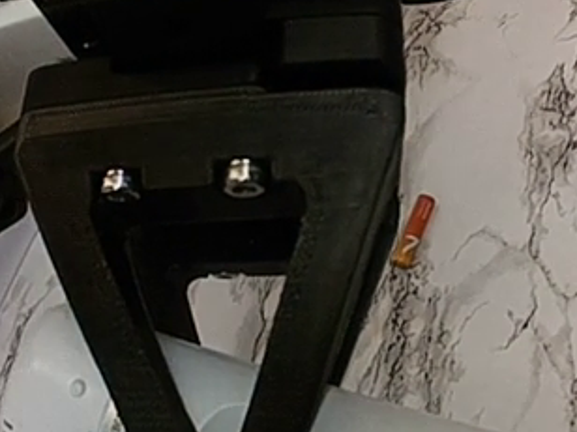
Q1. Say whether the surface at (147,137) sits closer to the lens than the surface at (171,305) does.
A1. yes

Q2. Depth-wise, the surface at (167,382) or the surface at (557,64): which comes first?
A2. the surface at (167,382)

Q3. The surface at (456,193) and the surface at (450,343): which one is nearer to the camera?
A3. the surface at (450,343)

